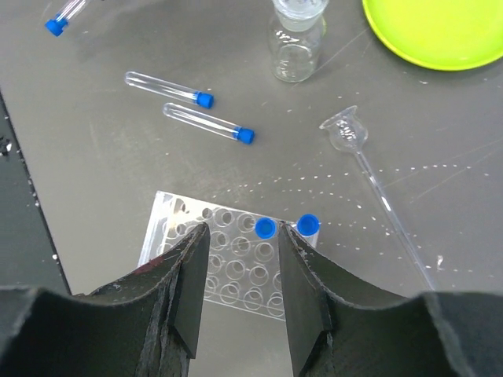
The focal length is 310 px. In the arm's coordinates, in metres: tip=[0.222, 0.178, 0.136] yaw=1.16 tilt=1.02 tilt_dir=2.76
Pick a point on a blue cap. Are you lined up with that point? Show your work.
Blue cap: at (266, 225)
Spot straight below the gripper: (252, 234)
Gap right in the picture: about 0.011 m
Gap up in the picture: about 0.005 m
Picture right, in the arm's axes = (cos(yaw), sin(yaw)) = (cos(1.16), sin(1.16)) = (0.399, 0.917)
Picture up, in the arm's axes = (-sin(yaw), cos(yaw)) = (-0.917, 0.399)
Move = gap right * picture right + gap up * picture up = 0.011 * (0.399, 0.917) + 0.005 * (-0.917, 0.399) = (0.000, 0.012) m
Goal = tip + move = (0.222, 0.178) + (0.000, 0.012) = (0.222, 0.190) m
Distance to move = sqrt(0.000^2 + 0.012^2) = 0.012 m
Lined up (within 0.02 m)? 0.012 < 0.02, so yes
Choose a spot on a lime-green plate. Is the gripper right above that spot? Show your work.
Lime-green plate: at (437, 34)
Spot straight below the gripper: (252, 234)
Gap right in the picture: about 0.168 m
Gap up in the picture: about 0.180 m
Picture right, in the arm's axes = (cos(yaw), sin(yaw)) = (cos(1.16), sin(1.16)) = (0.399, 0.917)
Picture up, in the arm's axes = (-sin(yaw), cos(yaw)) = (-0.917, 0.399)
Move = gap right * picture right + gap up * picture up = 0.168 * (0.399, 0.917) + 0.180 * (-0.917, 0.399) = (-0.098, 0.226) m
Goal = tip + move = (0.222, 0.178) + (-0.098, 0.226) = (0.124, 0.404) m
Distance to move = sqrt((-0.098)^2 + 0.226^2) = 0.246 m
Lined up (within 0.02 m)? 0.246 >= 0.02, so no
